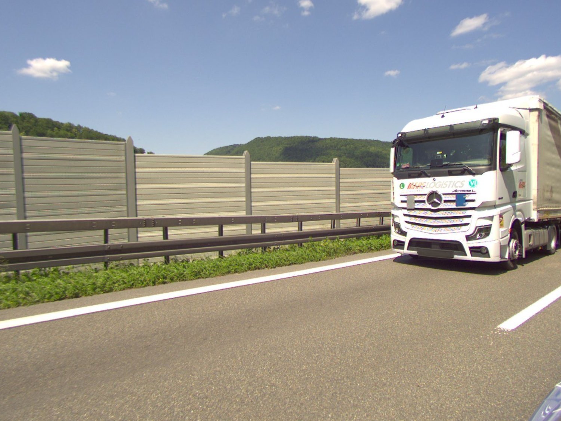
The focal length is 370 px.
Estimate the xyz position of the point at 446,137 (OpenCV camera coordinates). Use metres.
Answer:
(4.44, -1.89, 10.02)

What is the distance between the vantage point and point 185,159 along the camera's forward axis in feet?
40.5

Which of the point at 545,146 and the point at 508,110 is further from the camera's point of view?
the point at 545,146

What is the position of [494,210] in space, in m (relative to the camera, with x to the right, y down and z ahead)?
(4.39, 0.00, 7.73)

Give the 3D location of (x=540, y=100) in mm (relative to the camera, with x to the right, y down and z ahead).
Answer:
(6488, -2648, 9382)

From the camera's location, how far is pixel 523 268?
8314 mm

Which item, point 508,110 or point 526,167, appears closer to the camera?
point 508,110

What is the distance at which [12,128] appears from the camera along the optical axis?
937cm

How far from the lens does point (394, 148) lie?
9942 mm

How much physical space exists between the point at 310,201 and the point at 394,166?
531 centimetres

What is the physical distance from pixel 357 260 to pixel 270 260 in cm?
233

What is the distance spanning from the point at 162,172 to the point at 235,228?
10.3 feet

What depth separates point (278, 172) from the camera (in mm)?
14007

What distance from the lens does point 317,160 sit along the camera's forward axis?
14760 mm

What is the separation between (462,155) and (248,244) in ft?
21.8

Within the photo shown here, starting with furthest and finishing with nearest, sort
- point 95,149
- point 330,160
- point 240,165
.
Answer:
point 330,160 > point 240,165 > point 95,149

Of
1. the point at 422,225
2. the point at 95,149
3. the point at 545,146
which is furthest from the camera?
the point at 95,149

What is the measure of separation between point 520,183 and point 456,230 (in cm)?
188

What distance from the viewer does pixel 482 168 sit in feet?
25.5

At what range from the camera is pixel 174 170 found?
1217cm

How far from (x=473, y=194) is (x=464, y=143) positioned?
8.75 ft

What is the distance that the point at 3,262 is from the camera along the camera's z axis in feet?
17.4

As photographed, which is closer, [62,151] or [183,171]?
[62,151]
